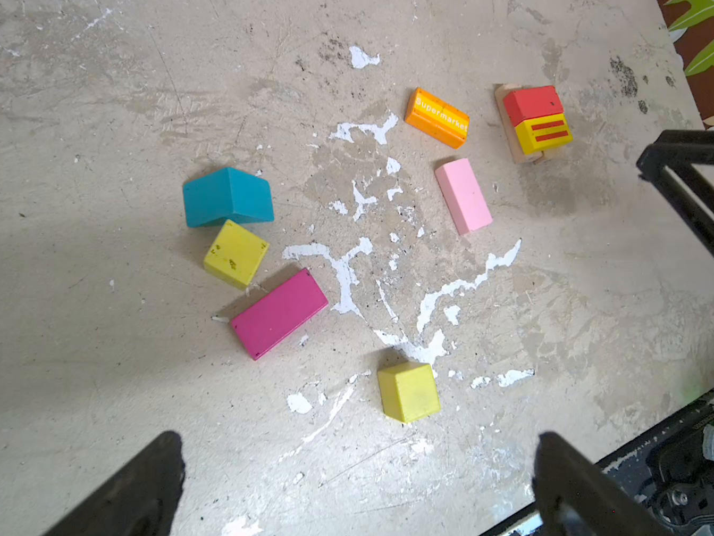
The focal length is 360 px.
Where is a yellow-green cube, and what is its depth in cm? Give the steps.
Pixel: (238, 249)
Opposite edges: (222, 279), (249, 232)
Size in the image = √((249 - 222)² + (279 - 232)²) = 54 px
Actual size ≈ 3.1 cm
Depth = focal length · actual size / size in the image = 360 · 3.1 / 54 = 20.7 cm
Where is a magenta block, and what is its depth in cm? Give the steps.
Pixel: (294, 303)
Opposite edges: (241, 341), (318, 286)
Size in the image = √((318 - 241)² + (341 - 286)²) = 95 px
Actual size ≈ 5.9 cm
Depth = focal length · actual size / size in the image = 360 · 5.9 / 95 = 22.4 cm
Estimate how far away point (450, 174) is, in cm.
31.4
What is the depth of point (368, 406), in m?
0.26
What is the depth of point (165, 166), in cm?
24.3
